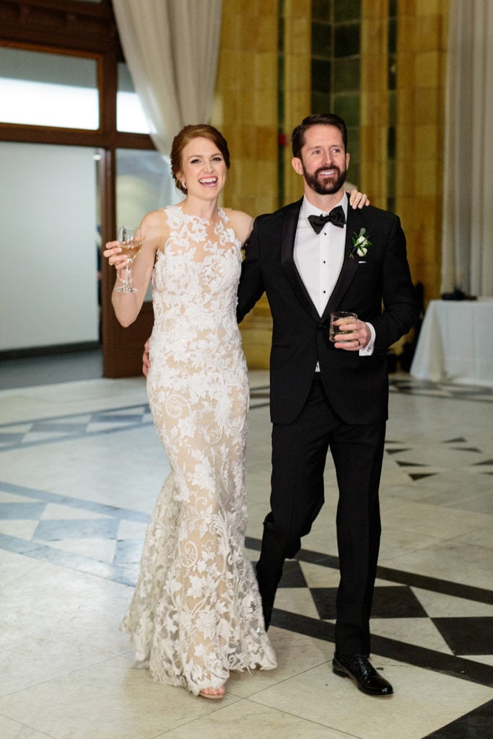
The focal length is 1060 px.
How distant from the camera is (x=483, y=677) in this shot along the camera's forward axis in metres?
3.29

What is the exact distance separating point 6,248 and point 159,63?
407 centimetres

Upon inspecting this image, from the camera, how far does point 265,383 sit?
1058 centimetres

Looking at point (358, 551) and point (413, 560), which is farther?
point (413, 560)

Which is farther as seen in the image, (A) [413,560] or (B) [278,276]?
(A) [413,560]

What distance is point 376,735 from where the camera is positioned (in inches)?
113

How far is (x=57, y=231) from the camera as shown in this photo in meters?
14.2

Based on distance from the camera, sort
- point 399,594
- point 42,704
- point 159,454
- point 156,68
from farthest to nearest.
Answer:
1. point 156,68
2. point 159,454
3. point 399,594
4. point 42,704

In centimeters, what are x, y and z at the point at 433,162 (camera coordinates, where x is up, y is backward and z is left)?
(226, -1161, -204)

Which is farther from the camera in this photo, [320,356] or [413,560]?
[413,560]

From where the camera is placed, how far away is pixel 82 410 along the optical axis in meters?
8.96

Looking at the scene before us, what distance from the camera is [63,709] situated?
3059 millimetres

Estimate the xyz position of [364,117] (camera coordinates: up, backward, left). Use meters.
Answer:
(2.76, -11.67, -1.29)

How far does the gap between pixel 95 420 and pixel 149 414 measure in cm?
43

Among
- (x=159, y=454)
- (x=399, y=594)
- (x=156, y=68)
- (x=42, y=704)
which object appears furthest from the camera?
(x=156, y=68)

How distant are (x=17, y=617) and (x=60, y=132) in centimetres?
727

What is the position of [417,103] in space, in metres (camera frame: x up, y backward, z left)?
(2.89, -11.59, -1.86)

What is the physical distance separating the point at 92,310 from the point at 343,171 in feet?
39.0

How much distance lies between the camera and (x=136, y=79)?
10.7m

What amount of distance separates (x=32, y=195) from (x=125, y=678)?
448 inches

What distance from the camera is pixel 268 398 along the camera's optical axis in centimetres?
940

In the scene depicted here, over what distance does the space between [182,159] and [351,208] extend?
53 cm

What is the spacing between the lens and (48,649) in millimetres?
3555
